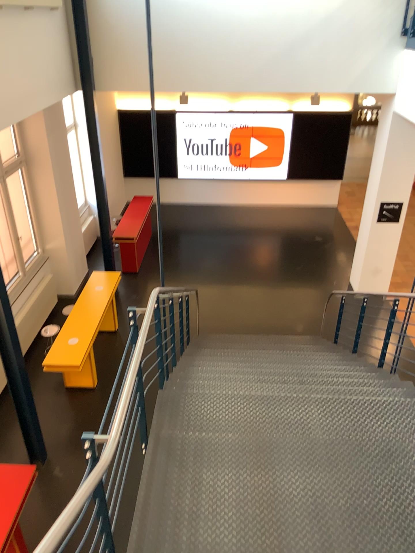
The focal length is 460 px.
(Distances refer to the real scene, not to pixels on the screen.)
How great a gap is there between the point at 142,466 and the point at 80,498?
5.08 ft

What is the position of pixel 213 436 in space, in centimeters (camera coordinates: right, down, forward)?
(5, 111, 306)

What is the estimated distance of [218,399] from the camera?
11.4 feet

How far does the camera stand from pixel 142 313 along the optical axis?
2.60m

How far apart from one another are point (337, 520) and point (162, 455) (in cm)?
110

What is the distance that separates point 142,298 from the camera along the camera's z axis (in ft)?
8.87

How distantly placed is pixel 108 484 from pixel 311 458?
1350mm

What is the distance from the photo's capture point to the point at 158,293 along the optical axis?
2842 mm

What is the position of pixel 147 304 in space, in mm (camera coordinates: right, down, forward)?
(-344, 197, 2643)

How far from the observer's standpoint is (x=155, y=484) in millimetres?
2752

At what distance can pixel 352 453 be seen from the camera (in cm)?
293

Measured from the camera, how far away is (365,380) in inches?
159

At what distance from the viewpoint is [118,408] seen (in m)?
2.06

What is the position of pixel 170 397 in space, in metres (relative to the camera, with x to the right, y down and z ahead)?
(-0.27, 0.96, 3.45)

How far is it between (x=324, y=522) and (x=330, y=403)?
3.06ft

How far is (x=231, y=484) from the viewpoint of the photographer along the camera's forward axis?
2750 millimetres
